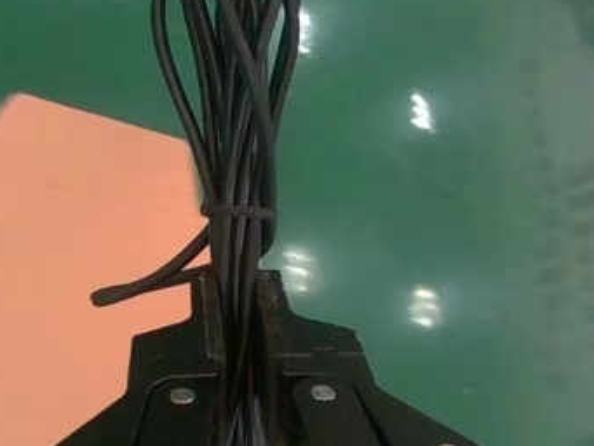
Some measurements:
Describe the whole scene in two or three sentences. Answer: A black gripper at the bottom of the view points out over a shiny green surface that reflects several bright lights. A bundle of dark cables runs up the middle from between the gripper's jaws. A flat, pale orange area lies on the left.
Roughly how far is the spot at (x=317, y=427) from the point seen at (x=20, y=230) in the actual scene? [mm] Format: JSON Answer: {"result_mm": 385}
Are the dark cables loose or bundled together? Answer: Bundled together
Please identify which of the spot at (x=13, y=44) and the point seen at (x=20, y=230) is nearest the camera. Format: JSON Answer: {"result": "point seen at (x=20, y=230)"}
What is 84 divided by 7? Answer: 12
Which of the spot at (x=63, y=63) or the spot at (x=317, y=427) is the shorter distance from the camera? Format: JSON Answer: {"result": "spot at (x=317, y=427)"}
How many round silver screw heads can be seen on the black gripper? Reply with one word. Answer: Two
